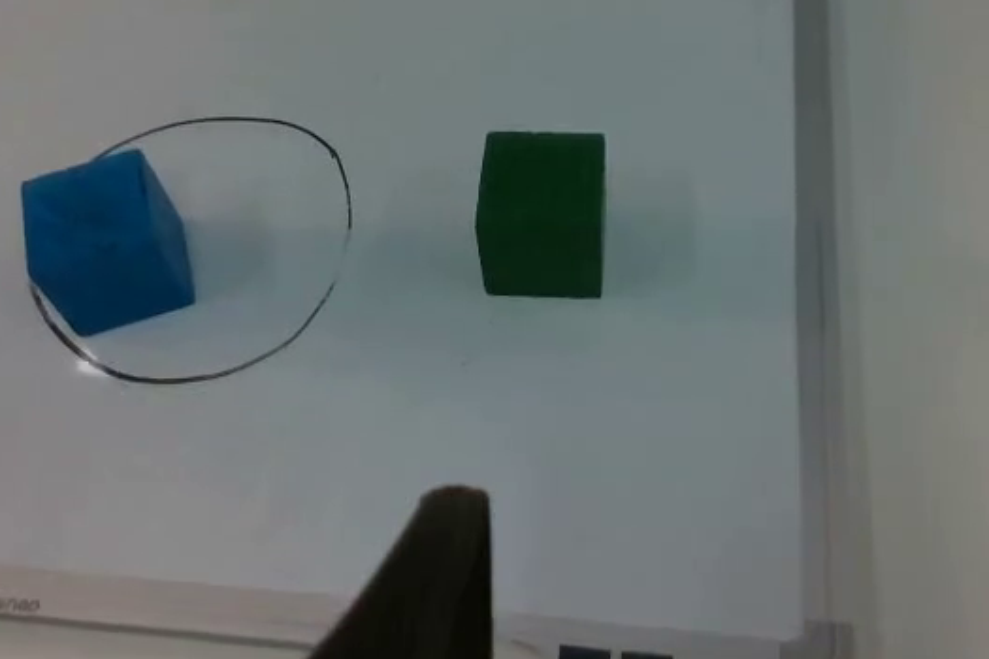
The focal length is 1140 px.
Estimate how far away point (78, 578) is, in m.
0.418
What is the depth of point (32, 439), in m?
0.453
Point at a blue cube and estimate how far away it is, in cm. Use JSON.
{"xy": [106, 241], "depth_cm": 44.1}
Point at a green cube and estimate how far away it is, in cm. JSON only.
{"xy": [545, 213], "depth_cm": 43.1}
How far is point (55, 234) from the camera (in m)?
0.446
